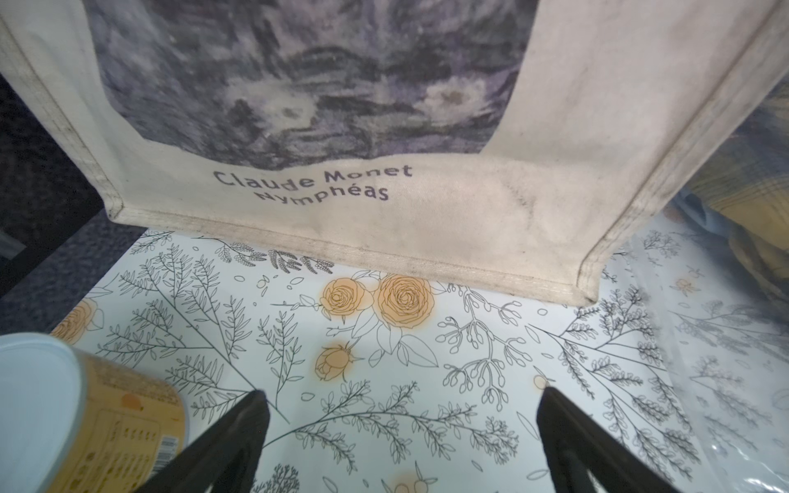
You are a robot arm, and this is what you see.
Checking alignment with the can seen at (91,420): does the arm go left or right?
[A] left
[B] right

[A] left

